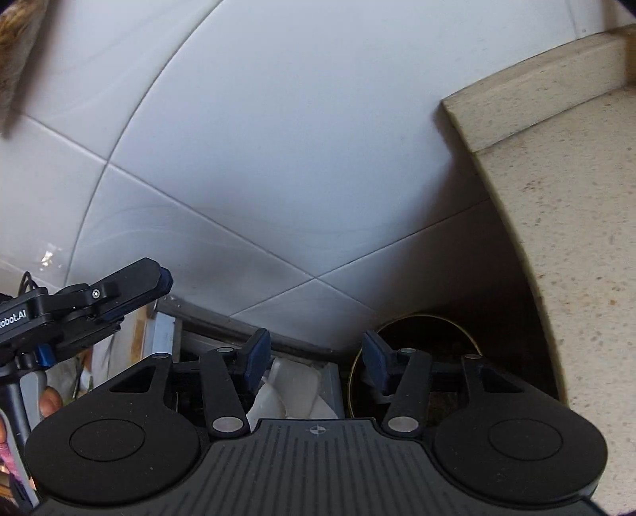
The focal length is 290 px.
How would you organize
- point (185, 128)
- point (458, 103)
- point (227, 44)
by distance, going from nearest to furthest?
1. point (227, 44)
2. point (458, 103)
3. point (185, 128)

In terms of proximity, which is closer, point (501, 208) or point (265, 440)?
point (265, 440)

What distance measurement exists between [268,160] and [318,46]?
0.09 m

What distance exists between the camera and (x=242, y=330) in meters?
0.44

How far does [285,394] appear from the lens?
478mm

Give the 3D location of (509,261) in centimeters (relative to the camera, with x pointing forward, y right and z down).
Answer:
(31.0, 23.1, -0.8)

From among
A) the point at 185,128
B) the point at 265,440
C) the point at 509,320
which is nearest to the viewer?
the point at 265,440

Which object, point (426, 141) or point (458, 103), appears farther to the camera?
point (426, 141)

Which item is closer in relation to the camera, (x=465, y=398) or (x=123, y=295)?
(x=465, y=398)

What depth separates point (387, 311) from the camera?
1.382 feet

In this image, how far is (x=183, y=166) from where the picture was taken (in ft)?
0.62

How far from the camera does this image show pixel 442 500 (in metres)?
0.04

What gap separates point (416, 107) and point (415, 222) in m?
0.12

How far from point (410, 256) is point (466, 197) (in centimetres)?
9.4

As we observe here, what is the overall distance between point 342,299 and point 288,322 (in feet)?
0.34

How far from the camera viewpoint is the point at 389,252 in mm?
293

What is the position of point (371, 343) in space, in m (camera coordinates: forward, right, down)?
(0.111, 0.020, 0.029)

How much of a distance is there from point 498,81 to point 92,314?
0.26 meters

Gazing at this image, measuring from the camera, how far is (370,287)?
357 millimetres

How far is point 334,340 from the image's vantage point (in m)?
0.53

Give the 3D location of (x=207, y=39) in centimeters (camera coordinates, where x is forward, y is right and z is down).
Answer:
(11.4, -5.7, -11.9)

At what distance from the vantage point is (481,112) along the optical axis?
141 millimetres

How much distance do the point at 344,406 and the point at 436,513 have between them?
530 mm
